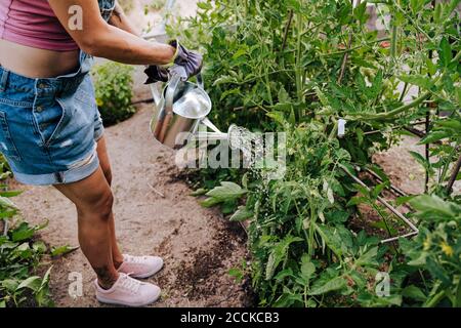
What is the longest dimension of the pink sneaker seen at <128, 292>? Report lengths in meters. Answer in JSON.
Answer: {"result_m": 0.25}
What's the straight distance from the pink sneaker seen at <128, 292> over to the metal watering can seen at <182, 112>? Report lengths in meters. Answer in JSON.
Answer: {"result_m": 0.75}
